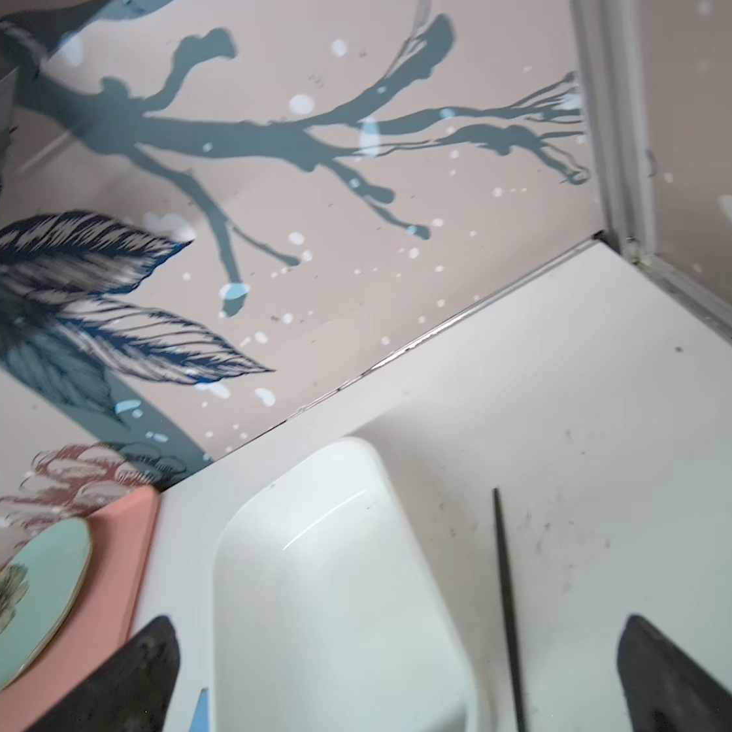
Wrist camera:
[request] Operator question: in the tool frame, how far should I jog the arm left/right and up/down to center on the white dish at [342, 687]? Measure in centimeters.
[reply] Move 4.1 centimeters to the left and 23.0 centimeters down.
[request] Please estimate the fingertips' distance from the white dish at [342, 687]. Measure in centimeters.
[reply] Close to 26.7 centimeters.
